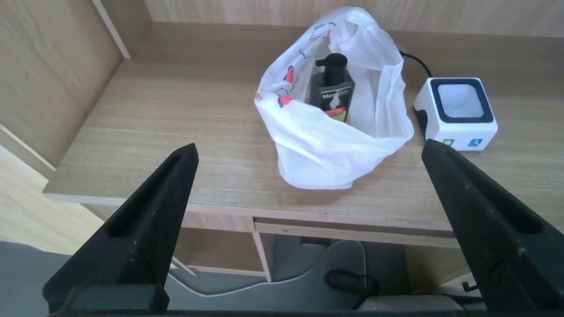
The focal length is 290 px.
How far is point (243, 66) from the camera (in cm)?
59.2
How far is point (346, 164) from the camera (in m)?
0.397
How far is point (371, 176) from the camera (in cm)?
45.3
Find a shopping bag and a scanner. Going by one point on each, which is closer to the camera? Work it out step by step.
Shopping bag: at (308, 167), depth ≈ 38.6 cm
Scanner: at (456, 108), depth ≈ 45.2 cm
Compare the depths: 38.6 < 45.2
Closer: shopping bag
